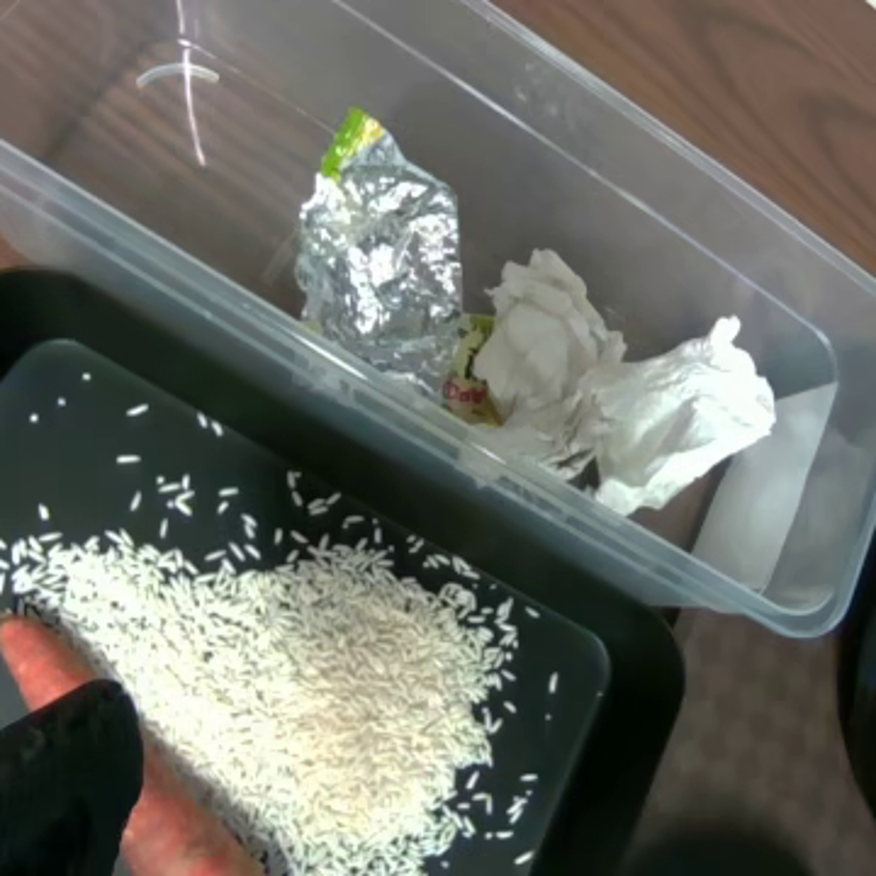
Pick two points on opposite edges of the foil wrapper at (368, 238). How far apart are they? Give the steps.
Physical span ~ 6.3 cm
Edges: (305, 207), (461, 285)
Span in pixels = sqrt((461 - 305)**2 + (285 - 207)**2) = 174 px
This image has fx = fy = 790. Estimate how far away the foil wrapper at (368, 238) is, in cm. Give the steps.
Distance = focal length * physical span / span in pixels = 790 * 6.3 / 174 = 28.6 cm
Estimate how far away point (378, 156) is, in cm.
27.8
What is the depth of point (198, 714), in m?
0.26
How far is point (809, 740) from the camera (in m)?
0.34
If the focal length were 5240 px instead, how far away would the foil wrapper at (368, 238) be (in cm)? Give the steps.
Distance = focal length * physical span / span in pixels = 5240 * 6.3 / 174 = 189.7 cm
